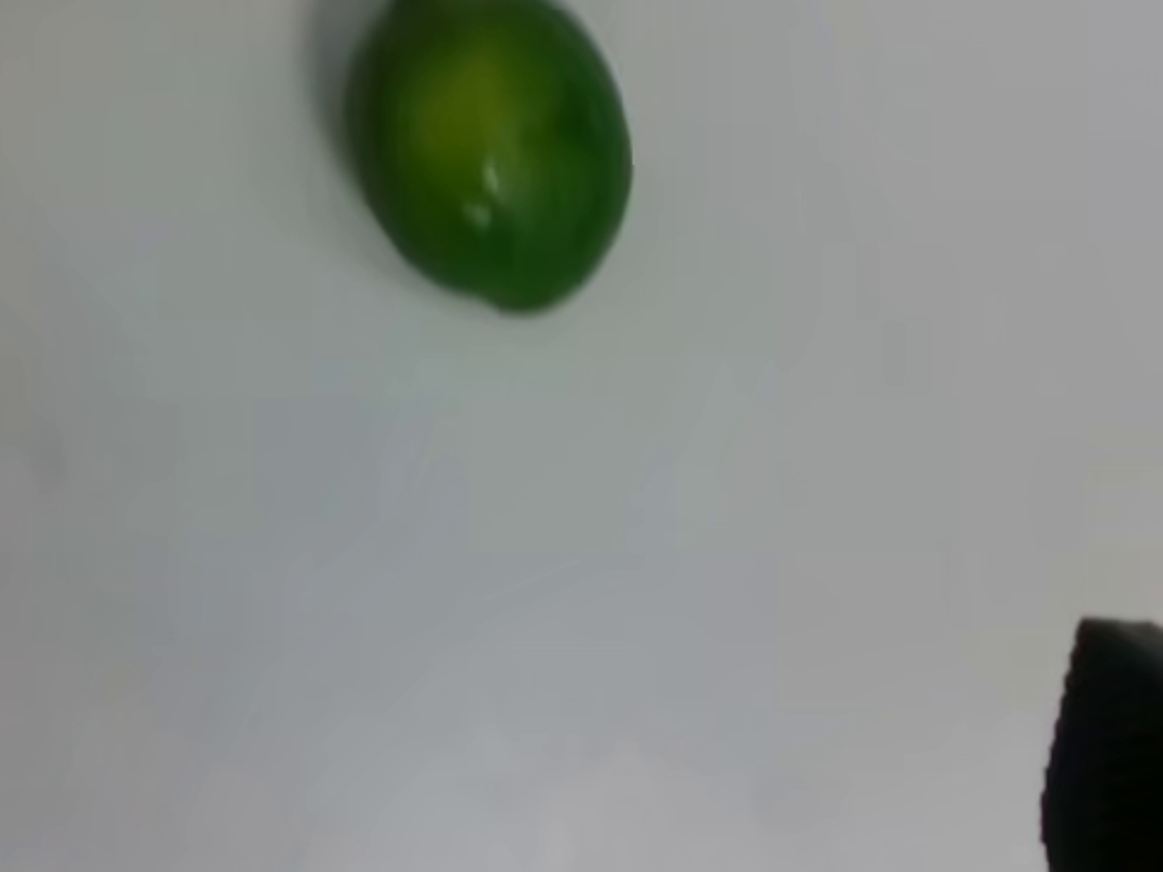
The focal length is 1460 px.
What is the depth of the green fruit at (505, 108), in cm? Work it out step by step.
Physical span ≈ 6.8 cm
Endpoints: (415, 267), (561, 11)
Apparent span = sqrt((561 - 415)^2 + (267 - 11)^2) = 295 px
Depth = focal length * physical span / apparent span = 1460 * 6.8 / 295 = 33.7 cm
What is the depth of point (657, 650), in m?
0.400
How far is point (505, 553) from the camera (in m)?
0.392
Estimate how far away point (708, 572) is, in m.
0.403
